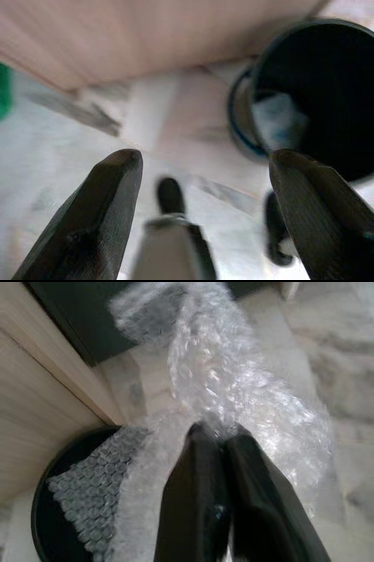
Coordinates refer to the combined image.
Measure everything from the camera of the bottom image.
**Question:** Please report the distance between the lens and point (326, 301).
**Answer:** 92.6 cm.

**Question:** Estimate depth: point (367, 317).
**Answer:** 89.3 cm.

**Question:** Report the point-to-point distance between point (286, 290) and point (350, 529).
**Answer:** 87.5 cm.

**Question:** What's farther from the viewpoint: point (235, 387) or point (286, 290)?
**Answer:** Point (286, 290).

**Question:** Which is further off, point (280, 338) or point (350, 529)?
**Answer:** Point (280, 338).

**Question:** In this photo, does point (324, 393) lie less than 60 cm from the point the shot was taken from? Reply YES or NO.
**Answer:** NO.

